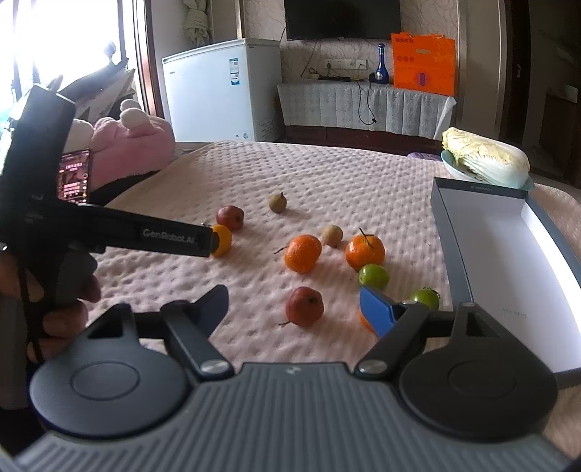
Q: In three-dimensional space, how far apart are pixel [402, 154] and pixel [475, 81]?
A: As the crow flies, pixel [402, 154] to pixel [475, 81] is 89.0 cm.
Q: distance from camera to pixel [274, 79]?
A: The distance from the camera to pixel [274, 79] is 192.0 cm.
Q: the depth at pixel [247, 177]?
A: The z-distance from the camera to pixel [247, 177] is 47.9 cm.
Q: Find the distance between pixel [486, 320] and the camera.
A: The distance from the camera to pixel [486, 320] comes out to 6.9 cm.
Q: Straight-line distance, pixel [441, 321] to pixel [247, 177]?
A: The estimated distance from pixel [247, 177] to pixel [441, 321] is 43.7 cm.
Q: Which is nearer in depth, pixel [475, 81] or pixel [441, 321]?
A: Checking pixel [475, 81] against pixel [441, 321], the one with less depth is pixel [441, 321].
